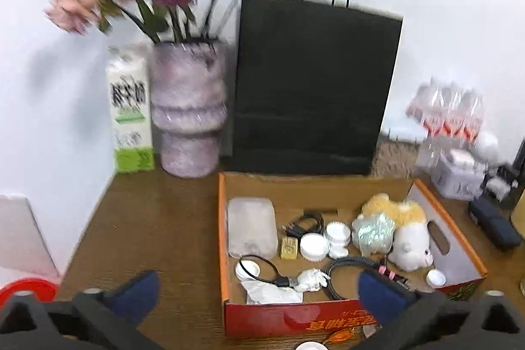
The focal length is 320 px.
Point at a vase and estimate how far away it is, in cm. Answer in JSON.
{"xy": [187, 73], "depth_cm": 45.0}
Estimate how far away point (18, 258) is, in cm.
83.5
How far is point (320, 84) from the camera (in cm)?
48.3
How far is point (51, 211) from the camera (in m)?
0.740
